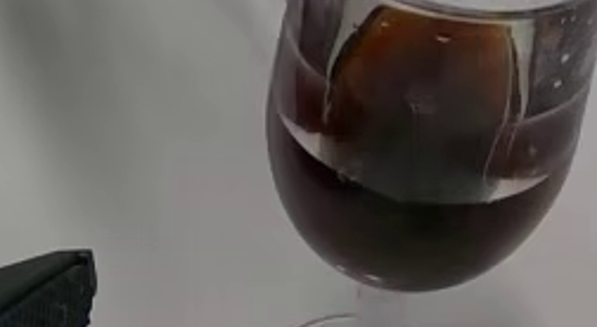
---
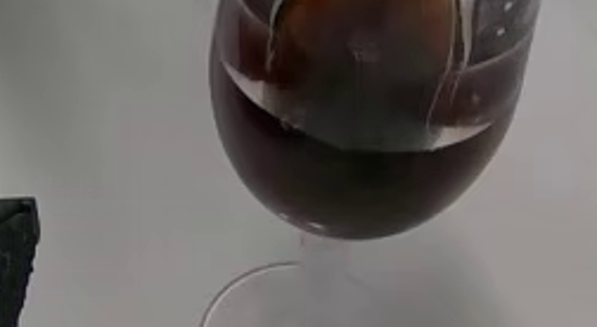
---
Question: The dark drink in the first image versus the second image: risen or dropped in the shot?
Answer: Dropped.

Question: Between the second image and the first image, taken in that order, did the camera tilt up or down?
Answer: Up.

